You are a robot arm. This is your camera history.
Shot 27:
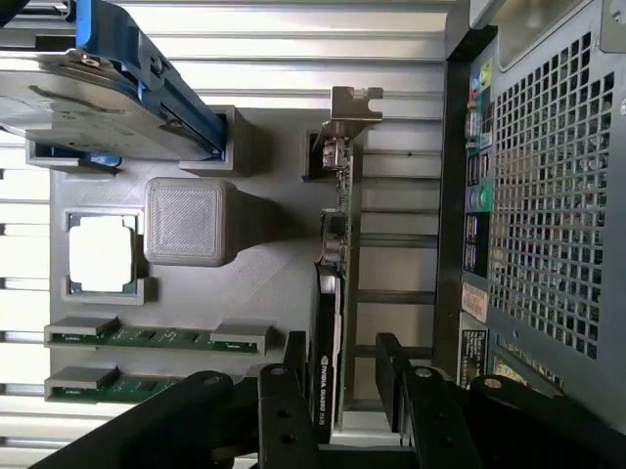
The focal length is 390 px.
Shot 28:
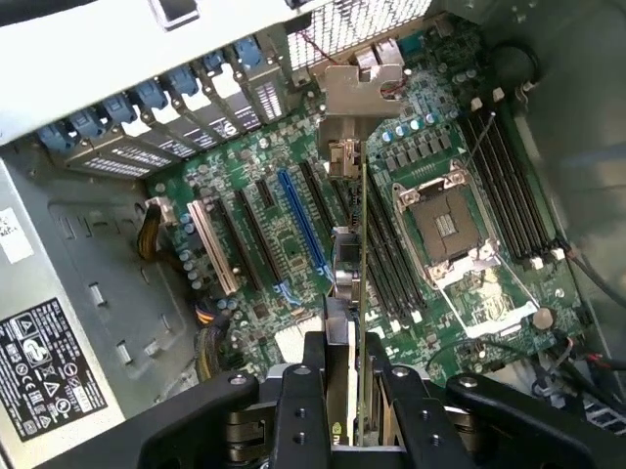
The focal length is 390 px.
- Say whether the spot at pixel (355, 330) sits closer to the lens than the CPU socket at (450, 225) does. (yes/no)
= yes
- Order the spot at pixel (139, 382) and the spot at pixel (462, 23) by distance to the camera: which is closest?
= spot at pixel (139, 382)
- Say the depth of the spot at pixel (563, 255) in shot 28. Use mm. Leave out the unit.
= 325
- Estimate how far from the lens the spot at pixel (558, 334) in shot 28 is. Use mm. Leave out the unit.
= 341
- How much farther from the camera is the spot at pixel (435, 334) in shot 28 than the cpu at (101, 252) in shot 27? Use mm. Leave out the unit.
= 93
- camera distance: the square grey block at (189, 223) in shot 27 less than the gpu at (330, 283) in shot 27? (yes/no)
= yes
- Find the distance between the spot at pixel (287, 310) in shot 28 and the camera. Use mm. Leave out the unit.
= 347
